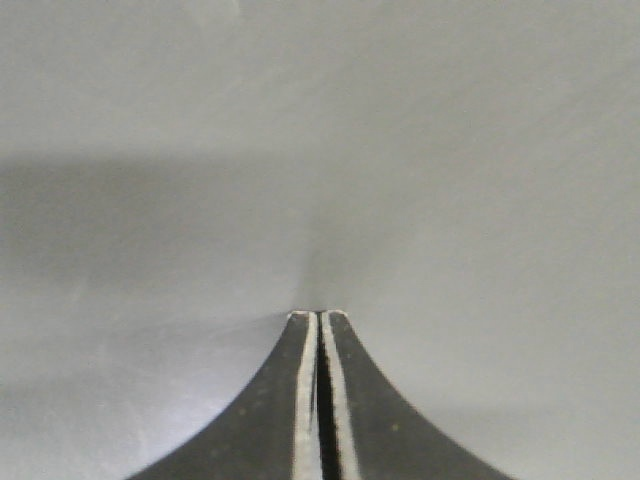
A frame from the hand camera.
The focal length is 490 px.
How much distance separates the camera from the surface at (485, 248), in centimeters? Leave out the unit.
11.8
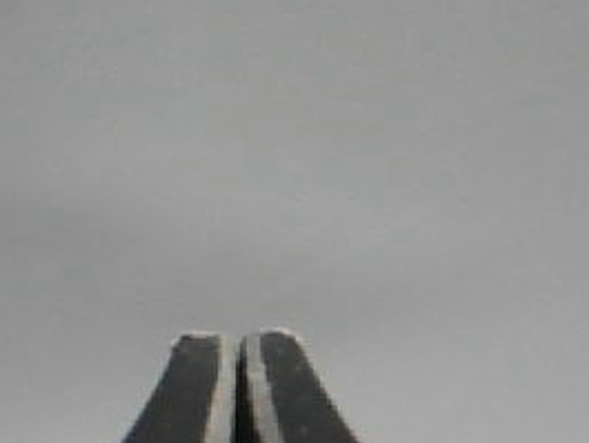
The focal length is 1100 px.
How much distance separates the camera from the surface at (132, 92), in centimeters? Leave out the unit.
16.3
